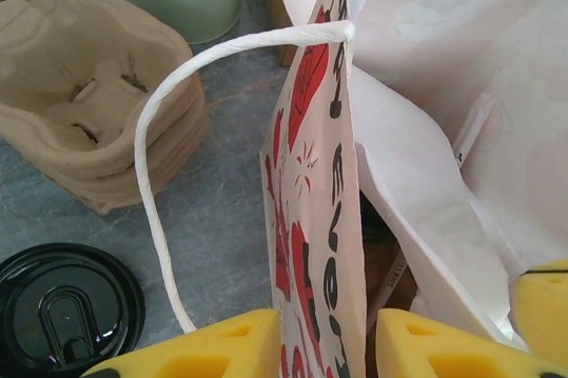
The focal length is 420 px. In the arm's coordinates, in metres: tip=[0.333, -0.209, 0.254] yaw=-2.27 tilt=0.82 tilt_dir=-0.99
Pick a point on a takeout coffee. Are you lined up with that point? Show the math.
Takeout coffee: at (59, 317)
Spot straight below the gripper: (240, 320)
Gap right in the picture ≈ -0.112 m
Gap up in the picture ≈ 0.003 m
Picture right, in the arm's axes = (cos(yaw), sin(yaw)) = (cos(-2.27), sin(-2.27)) = (-0.644, -0.765)
Picture up, in the arm's axes = (-sin(yaw), cos(yaw)) = (0.765, -0.644)
Move = gap right · picture right + gap up · picture up = -0.112 · (-0.644, -0.765) + 0.003 · (0.765, -0.644) = (0.074, 0.084) m
New position = tip + move = (0.333, -0.209) + (0.074, 0.084) = (0.407, -0.125) m
Distance to move = √(0.074² + 0.084²) = 0.112 m
Lined up (within 0.02 m)? 0.112 ≥ 0.02, so no
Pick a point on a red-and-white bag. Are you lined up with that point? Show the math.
Red-and-white bag: at (311, 238)
Spot straight below the gripper: (240, 320)
Gap right in the picture ≈ 0.004 m
Gap up in the picture ≈ 0.027 m
Picture right, in the arm's axes = (cos(yaw), sin(yaw)) = (cos(-2.27), sin(-2.27)) = (-0.644, -0.765)
Picture up, in the arm's axes = (-sin(yaw), cos(yaw)) = (0.765, -0.644)
Move = gap right · picture right + gap up · picture up = 0.004 · (-0.644, -0.765) + 0.027 · (0.765, -0.644) = (0.018, -0.020) m
New position = tip + move = (0.333, -0.209) + (0.018, -0.020) = (0.351, -0.229) m
Distance to move = √(0.018² + (-0.020)²) = 0.027 m
Lined up (within 0.02 m)? 0.027 ≥ 0.02, so no
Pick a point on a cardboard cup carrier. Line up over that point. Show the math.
Cardboard cup carrier: at (75, 102)
Spot straight below the gripper: (240, 320)
Gap right in the picture ≈ -0.118 m
Gap up in the picture ≈ 0.134 m
Picture right, in the arm's axes = (cos(yaw), sin(yaw)) = (cos(-2.27), sin(-2.27)) = (-0.644, -0.765)
Picture up, in the arm's axes = (-sin(yaw), cos(yaw)) = (0.765, -0.644)
Move = gap right · picture right + gap up · picture up = -0.118 · (-0.644, -0.765) + 0.134 · (0.765, -0.644) = (0.179, 0.004) m
New position = tip + move = (0.333, -0.209) + (0.179, 0.004) = (0.512, -0.205) m
Distance to move = √(0.179² + 0.004²) = 0.179 m
Already lined up (within 0.02 m)? 0.179 ≥ 0.02, so no
